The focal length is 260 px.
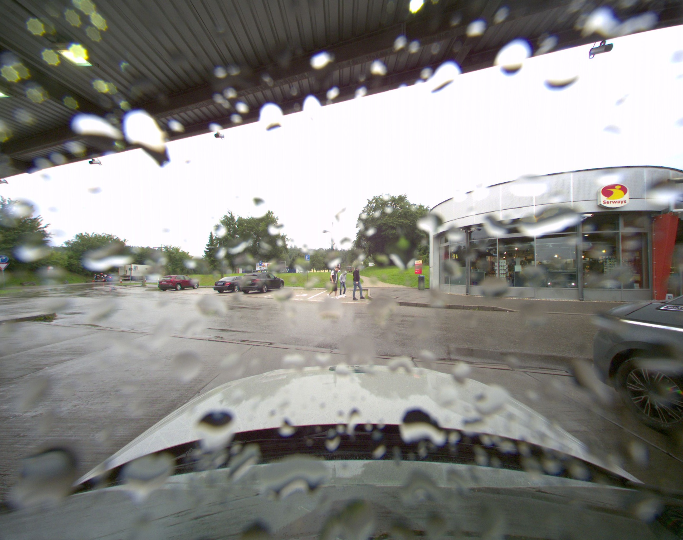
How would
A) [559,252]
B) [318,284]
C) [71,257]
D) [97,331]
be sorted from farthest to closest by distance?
[71,257]
[318,284]
[559,252]
[97,331]

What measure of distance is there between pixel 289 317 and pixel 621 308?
25.6ft

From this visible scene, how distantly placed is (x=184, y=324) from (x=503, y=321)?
948cm

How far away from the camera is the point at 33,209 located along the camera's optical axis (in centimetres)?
4180

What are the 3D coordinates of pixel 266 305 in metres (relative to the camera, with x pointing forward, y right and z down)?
(12.19, -3.82, 1.74)

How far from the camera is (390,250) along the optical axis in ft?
149

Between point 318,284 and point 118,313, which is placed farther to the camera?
point 318,284

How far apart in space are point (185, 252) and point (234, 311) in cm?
8303

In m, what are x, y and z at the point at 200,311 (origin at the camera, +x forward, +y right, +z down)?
(10.23, -5.85, 1.71)

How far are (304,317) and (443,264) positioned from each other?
11528 millimetres

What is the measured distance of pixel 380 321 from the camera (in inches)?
301

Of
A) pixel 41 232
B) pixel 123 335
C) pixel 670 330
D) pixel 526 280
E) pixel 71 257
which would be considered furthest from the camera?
pixel 71 257

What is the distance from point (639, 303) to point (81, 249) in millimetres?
76007

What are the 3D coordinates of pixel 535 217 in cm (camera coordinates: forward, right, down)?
(1168, 864, -228)

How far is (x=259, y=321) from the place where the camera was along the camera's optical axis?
785cm

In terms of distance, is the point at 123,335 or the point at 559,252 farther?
the point at 559,252

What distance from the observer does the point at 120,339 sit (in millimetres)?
5912

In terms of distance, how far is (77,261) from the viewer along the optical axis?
5224 centimetres

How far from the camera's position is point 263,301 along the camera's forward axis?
1414cm

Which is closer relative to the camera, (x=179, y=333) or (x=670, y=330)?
(x=670, y=330)

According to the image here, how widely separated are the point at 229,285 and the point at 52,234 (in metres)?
46.6

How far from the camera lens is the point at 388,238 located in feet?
144

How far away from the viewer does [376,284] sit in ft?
75.1
